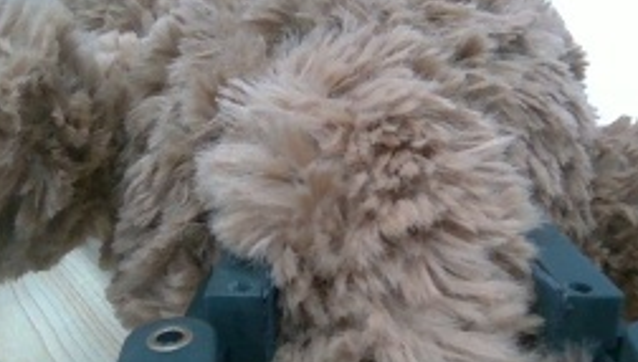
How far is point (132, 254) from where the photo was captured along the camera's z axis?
0.096 meters

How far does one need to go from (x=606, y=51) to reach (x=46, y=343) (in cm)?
30.2

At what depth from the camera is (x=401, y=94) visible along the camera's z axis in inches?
3.22

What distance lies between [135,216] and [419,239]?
50mm

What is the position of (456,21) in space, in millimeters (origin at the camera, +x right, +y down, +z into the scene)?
(24, -28, 97)

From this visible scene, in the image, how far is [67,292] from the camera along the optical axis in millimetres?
260

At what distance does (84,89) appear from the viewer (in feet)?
0.348

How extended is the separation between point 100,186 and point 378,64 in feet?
0.204

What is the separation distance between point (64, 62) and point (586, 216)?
105 mm

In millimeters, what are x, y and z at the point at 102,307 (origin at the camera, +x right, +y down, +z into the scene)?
(-95, 56, 242)

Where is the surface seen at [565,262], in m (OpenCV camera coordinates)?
(0.035, 0.011, 0.075)

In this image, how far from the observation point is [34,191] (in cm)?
10.2

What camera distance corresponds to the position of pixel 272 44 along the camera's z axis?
9.5 cm

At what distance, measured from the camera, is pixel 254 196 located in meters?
0.077

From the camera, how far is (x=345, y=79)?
0.085 metres

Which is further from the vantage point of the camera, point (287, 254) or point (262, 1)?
point (262, 1)

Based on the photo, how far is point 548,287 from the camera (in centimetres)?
7.1

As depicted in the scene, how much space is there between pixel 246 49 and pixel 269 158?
24mm

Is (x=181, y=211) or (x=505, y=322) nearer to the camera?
(x=505, y=322)

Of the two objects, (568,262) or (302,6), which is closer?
(568,262)

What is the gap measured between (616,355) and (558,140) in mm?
42
